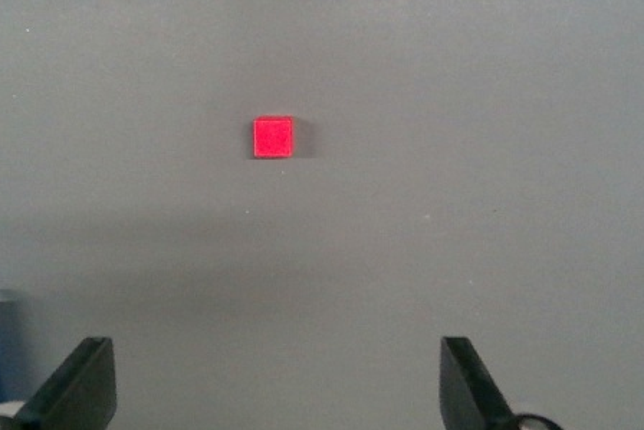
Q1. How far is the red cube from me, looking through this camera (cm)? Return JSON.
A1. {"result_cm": 56.7}

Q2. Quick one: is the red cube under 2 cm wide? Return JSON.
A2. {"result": false}

